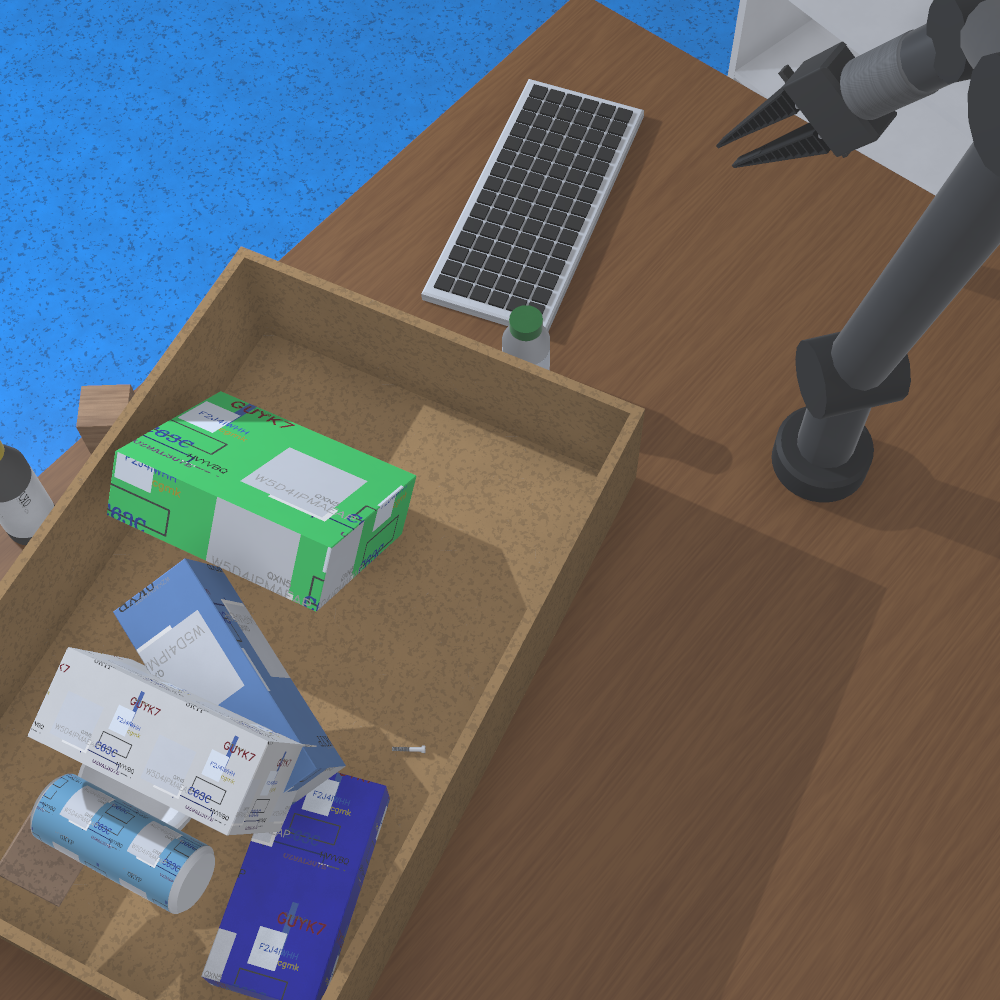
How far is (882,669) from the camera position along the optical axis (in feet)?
4.027

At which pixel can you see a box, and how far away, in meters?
(298, 894), 1.106 meters

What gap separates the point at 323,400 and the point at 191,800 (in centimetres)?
47.2

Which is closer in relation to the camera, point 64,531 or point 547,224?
point 64,531

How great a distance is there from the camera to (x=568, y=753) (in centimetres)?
119.8

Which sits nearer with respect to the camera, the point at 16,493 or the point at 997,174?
the point at 997,174

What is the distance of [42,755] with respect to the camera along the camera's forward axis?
3.946ft

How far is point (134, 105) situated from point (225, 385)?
1.627 m

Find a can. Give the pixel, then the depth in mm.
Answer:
[123,843], 1032 mm

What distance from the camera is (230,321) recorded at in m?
1.322

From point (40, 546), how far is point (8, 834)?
237mm

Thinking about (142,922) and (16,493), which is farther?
(16,493)

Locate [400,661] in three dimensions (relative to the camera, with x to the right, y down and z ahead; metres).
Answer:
(-0.086, 0.139, 1.236)

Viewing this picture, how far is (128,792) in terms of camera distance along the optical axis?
1182mm

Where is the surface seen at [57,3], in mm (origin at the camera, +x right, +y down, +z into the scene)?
(-901, -1011, 2919)

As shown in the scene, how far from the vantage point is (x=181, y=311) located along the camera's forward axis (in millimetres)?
2553

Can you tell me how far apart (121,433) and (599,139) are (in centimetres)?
59.6

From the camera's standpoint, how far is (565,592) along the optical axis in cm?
120.9

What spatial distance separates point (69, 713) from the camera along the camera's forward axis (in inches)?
40.88
